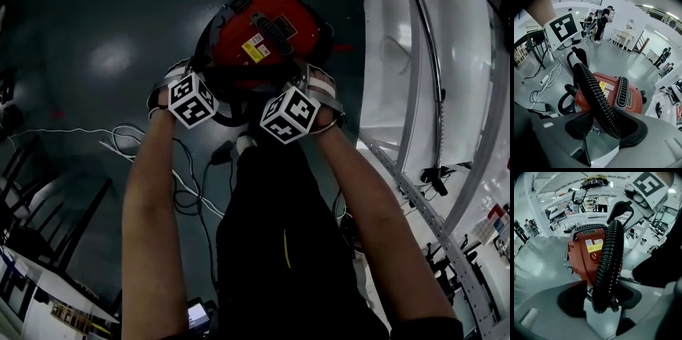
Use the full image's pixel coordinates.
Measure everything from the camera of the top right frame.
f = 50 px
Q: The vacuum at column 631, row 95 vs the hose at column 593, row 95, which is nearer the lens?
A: the hose
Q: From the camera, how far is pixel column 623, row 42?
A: 1.83 meters
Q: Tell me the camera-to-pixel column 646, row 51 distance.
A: 2.38 meters
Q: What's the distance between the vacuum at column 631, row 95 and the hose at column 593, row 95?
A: 0.15 meters
